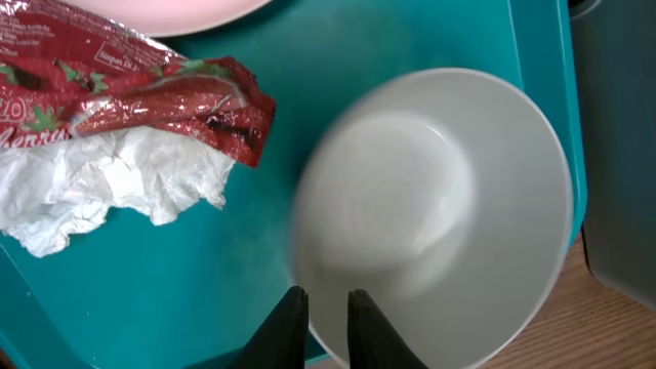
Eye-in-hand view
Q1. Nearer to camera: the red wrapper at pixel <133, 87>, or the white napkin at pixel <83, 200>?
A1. the red wrapper

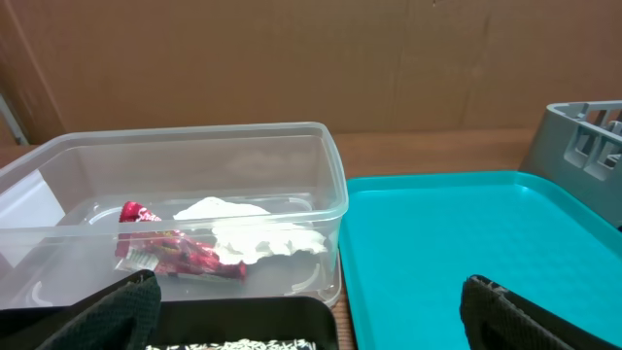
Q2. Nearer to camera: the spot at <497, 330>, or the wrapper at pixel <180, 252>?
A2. the spot at <497, 330>

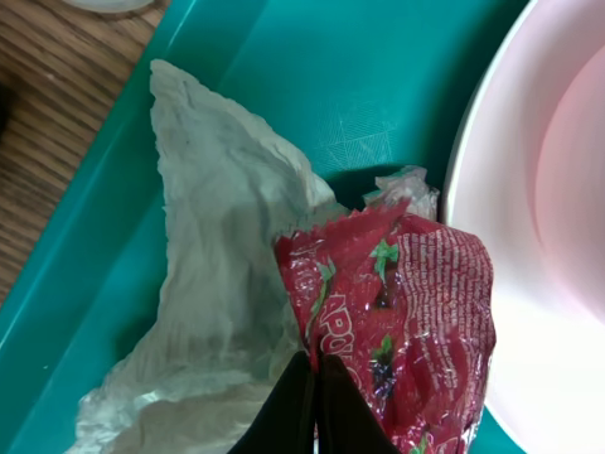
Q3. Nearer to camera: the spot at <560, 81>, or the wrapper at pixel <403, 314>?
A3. the wrapper at pixel <403, 314>

